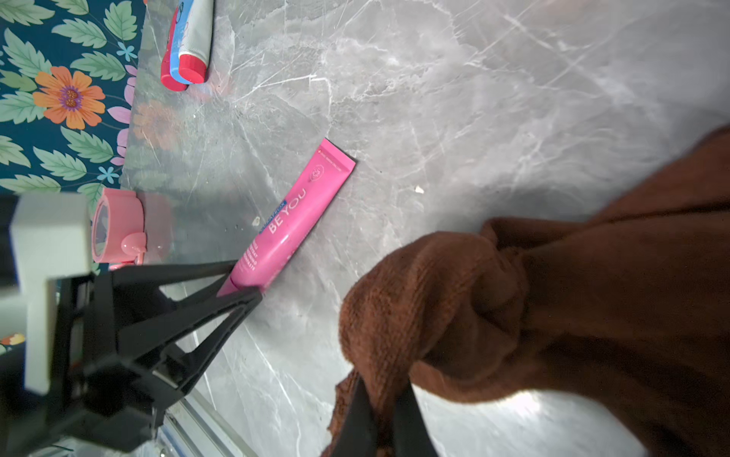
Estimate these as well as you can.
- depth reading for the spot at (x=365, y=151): 19.0 cm.
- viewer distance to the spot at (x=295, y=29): 24.8 cm.
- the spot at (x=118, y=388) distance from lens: 15.1 cm.
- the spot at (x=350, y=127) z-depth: 20.0 cm.
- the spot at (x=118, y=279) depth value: 18.0 cm.
